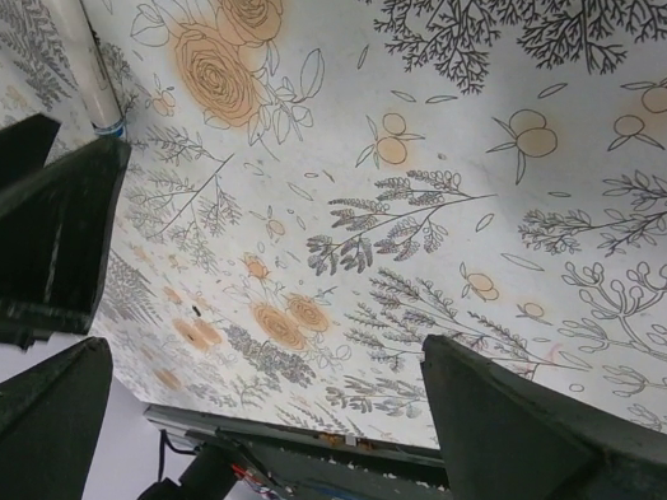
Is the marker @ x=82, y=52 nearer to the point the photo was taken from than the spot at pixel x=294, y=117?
no
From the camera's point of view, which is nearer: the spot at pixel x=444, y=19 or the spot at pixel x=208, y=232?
the spot at pixel x=444, y=19
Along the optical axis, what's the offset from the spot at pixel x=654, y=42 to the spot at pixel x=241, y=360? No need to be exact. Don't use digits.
thirty centimetres
